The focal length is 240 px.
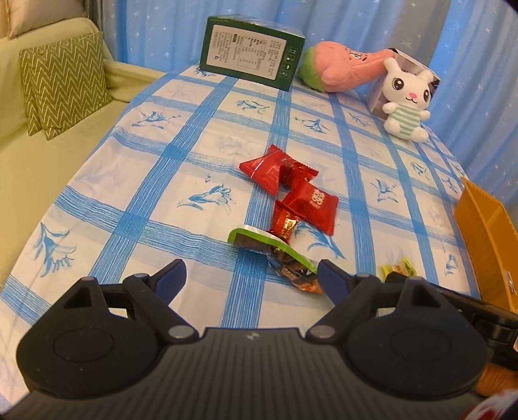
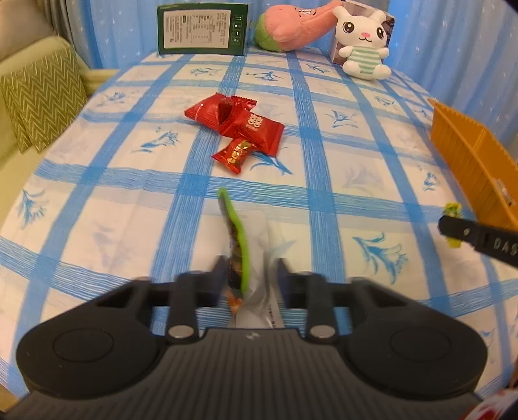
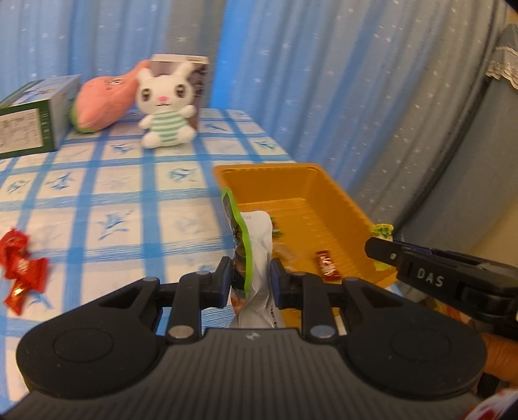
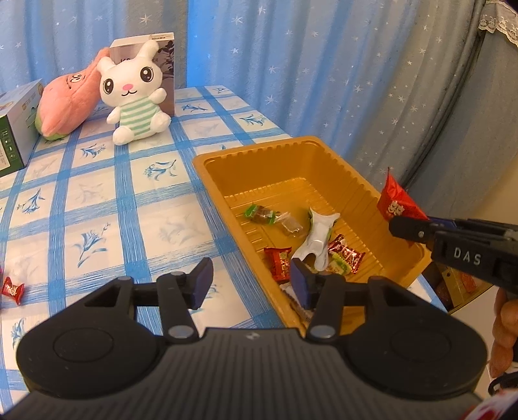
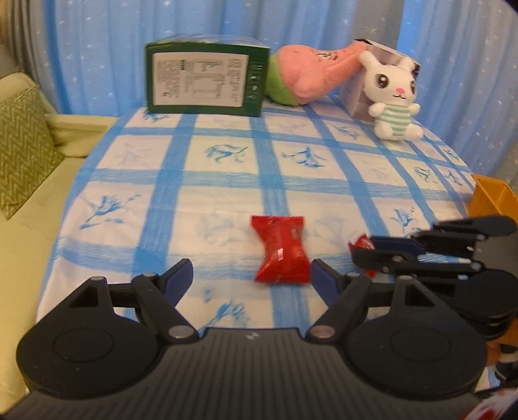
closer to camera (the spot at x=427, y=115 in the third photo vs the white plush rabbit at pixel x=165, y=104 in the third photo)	the white plush rabbit at pixel x=165, y=104 in the third photo
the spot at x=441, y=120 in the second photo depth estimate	282mm
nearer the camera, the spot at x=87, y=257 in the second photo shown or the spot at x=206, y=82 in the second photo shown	the spot at x=87, y=257 in the second photo shown
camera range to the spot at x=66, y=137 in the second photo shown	241mm
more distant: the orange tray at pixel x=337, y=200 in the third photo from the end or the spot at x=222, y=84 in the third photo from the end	the spot at x=222, y=84 in the third photo from the end
